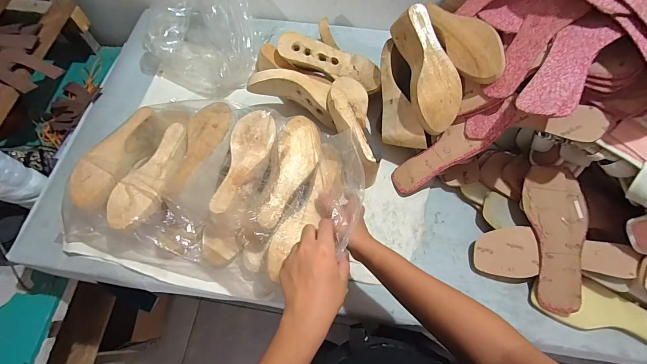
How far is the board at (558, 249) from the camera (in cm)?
52.3
